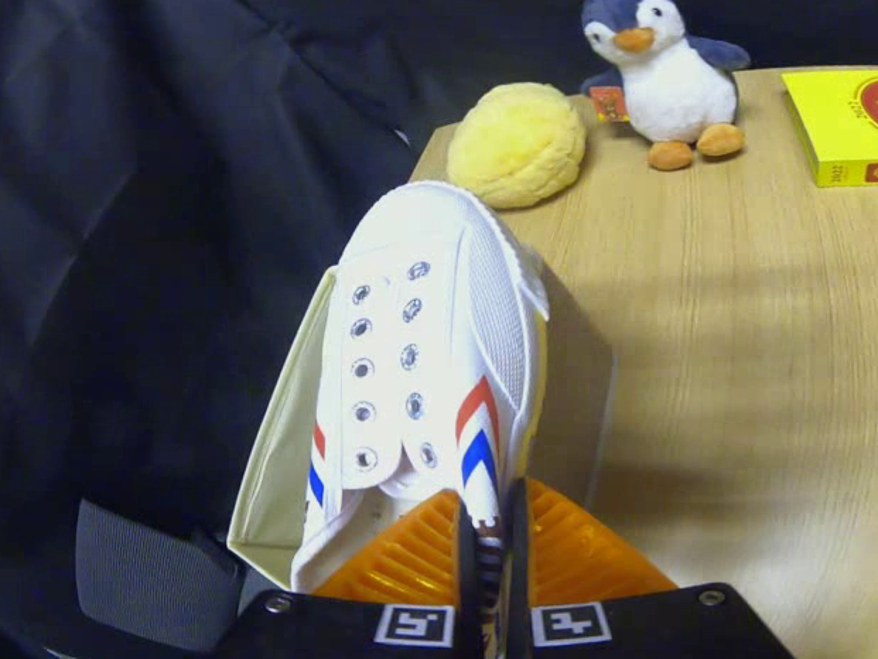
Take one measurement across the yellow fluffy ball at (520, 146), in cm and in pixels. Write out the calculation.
True size ≈ 14.7 cm
Edge pixels: (448, 146), (584, 146)
Size in pixels = 584 - 448 = 136 px
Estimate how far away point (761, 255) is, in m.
0.359
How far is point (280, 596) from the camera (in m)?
0.064
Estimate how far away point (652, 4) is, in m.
0.331
